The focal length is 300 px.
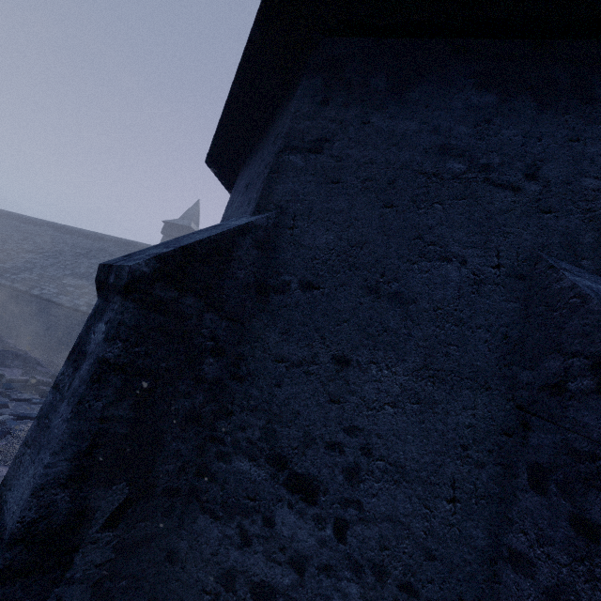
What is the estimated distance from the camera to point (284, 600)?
216 centimetres

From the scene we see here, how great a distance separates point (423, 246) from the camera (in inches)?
102

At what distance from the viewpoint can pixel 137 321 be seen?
201 cm

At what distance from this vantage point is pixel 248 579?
2.24m

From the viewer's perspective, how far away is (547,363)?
2.01 metres

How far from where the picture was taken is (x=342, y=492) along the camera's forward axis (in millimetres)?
2256

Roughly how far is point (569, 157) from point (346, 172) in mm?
1868

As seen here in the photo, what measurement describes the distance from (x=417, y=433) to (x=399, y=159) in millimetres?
2415

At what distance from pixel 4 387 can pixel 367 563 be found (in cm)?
1253

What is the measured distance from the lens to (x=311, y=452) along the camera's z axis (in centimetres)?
237

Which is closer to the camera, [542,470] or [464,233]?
[542,470]

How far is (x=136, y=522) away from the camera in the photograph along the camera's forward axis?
86.2 inches

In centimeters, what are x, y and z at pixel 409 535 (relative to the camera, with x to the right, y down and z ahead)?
(77, 165, 211)

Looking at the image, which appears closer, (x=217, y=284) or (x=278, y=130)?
(x=217, y=284)

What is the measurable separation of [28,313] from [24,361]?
7434 millimetres

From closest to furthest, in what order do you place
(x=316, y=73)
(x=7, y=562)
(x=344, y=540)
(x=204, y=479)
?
(x=7, y=562)
(x=344, y=540)
(x=204, y=479)
(x=316, y=73)

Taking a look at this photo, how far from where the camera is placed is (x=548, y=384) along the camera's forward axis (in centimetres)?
196

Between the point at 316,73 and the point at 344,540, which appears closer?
the point at 344,540

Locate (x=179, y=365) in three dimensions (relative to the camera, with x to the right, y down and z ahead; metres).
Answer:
(-0.92, 0.50, 2.29)

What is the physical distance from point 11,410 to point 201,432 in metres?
9.82

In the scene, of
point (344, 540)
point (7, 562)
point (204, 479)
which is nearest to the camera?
point (7, 562)

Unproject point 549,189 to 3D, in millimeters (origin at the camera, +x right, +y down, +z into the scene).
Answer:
(2074, -926, 2500)

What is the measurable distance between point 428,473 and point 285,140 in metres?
3.30
